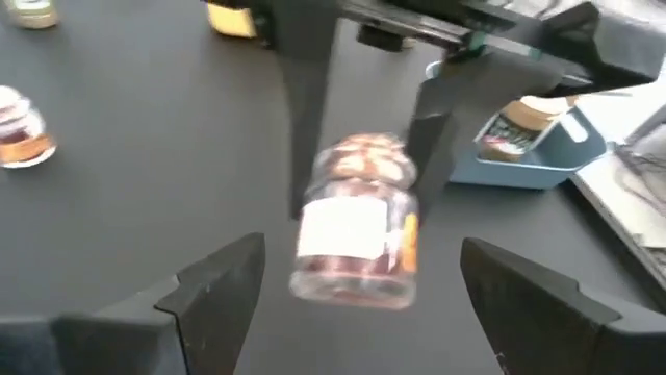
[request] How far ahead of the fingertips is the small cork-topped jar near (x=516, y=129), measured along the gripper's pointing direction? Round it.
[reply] 25 centimetres
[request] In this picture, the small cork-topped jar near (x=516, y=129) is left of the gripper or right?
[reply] right
